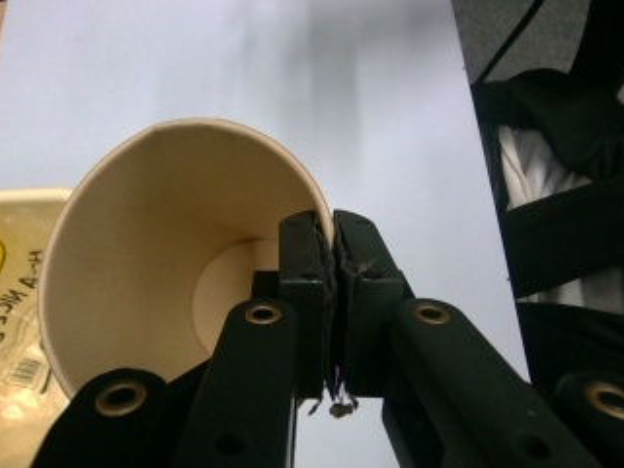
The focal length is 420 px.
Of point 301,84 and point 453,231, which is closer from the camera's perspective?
point 453,231

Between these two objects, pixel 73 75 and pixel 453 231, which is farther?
pixel 73 75

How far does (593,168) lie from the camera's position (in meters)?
0.356

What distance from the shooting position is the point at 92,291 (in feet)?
0.464

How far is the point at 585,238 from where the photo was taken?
0.326 m

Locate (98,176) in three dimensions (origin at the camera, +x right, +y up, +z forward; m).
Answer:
(-0.067, 0.018, 0.128)

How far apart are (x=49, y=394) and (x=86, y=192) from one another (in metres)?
0.277

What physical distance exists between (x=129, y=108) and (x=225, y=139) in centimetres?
34.6

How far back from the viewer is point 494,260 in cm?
34.6

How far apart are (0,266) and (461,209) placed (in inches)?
14.15

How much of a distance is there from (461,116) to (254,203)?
0.282 m

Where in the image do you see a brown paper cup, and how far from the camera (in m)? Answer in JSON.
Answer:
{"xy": [162, 264], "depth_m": 0.178}

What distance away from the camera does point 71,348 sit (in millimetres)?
118

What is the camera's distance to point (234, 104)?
410 millimetres

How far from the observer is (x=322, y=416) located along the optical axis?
1.033ft

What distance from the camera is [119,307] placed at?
6.16 inches

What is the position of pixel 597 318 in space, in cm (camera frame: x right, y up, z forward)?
(21.0, -6.3, 32.6)

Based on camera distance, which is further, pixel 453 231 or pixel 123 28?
pixel 123 28
